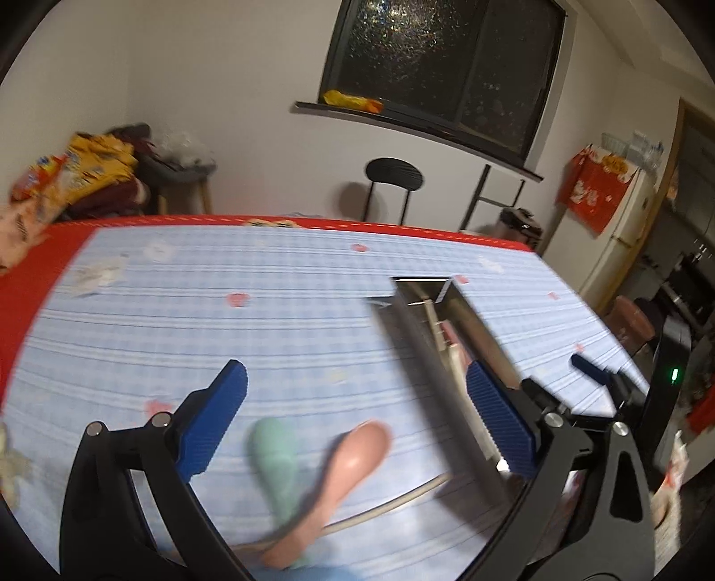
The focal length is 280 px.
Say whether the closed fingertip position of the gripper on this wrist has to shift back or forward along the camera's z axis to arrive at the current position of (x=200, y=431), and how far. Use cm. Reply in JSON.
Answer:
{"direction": "back", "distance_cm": 6.3}

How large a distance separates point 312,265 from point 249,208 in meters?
0.924

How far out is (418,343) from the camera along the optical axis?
289 millimetres

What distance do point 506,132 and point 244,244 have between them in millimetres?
1722

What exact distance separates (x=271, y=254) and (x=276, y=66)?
93.1cm

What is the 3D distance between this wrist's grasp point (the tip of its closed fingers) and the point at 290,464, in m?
0.112

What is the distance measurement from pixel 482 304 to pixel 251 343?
1.126 ft

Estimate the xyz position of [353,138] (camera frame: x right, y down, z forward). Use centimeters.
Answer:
(-1.6, -64.5, 107.8)

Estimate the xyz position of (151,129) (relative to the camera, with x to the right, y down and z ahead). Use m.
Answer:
(-0.852, -0.650, 0.755)

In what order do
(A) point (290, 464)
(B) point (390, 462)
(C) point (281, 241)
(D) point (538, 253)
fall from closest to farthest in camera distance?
(A) point (290, 464), (B) point (390, 462), (C) point (281, 241), (D) point (538, 253)

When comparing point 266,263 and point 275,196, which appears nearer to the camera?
point 266,263

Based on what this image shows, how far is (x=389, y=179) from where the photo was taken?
105.3 cm

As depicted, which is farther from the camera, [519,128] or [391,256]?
[519,128]

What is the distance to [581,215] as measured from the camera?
4.425ft

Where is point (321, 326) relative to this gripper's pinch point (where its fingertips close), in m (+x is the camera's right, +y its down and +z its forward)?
(-0.040, 0.009, 0.171)

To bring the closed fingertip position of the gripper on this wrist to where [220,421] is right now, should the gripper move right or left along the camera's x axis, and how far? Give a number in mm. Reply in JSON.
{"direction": "left", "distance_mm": 49}

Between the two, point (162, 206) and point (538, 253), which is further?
point (538, 253)

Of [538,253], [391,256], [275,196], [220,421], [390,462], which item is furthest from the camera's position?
[538,253]

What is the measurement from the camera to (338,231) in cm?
48.5

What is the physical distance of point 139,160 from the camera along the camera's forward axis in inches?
22.94

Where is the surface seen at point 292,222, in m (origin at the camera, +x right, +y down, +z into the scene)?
(-0.117, -0.116, 0.478)

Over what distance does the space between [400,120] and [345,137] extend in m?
0.276

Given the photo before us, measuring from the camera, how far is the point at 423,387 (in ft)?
0.869

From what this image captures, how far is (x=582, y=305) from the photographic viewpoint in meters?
0.512

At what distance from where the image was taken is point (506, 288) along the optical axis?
47.1 centimetres

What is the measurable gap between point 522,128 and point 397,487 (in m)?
1.977

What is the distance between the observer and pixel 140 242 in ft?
1.101
